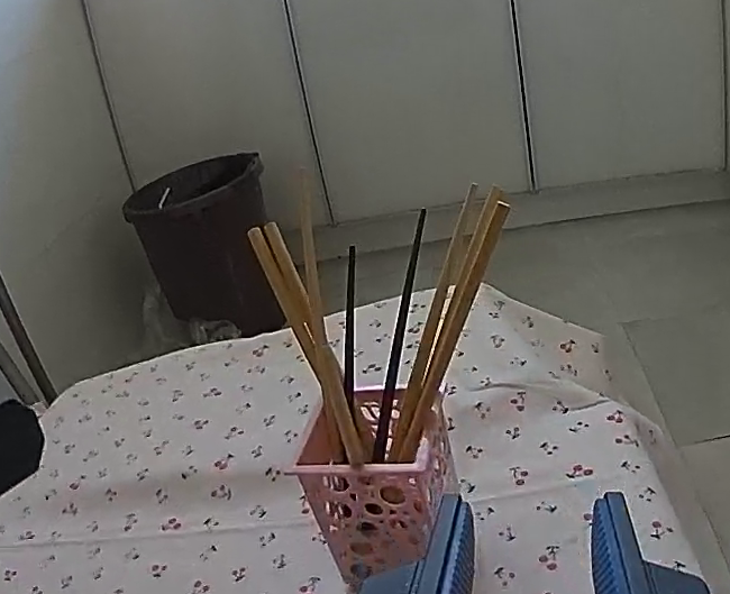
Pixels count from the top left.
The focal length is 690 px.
What's the depth of pixel 370,238 in this frame? A rough figure will do. 141cm
Work out how far pixel 273,73 is from pixel 0,447. A rough figure will do. 120cm
From the camera, how far is pixel 0,447? A rough figure will do. 14cm
